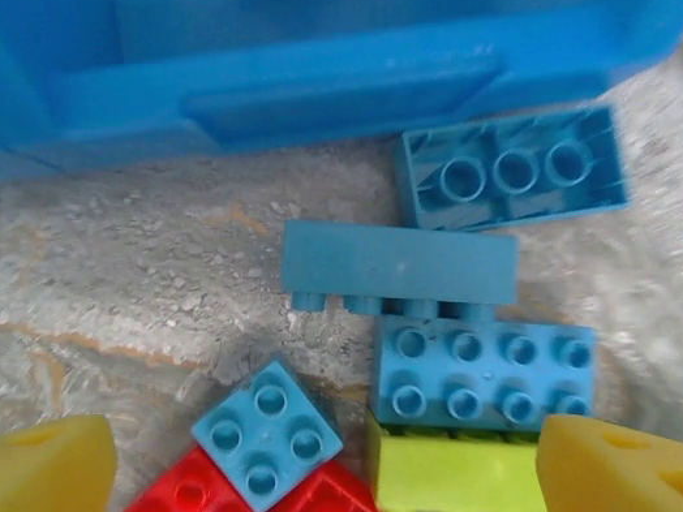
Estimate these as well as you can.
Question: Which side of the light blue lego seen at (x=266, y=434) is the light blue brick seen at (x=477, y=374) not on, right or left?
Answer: Left

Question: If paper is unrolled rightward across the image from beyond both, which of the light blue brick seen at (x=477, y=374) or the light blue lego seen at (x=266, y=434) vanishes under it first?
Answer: The light blue lego

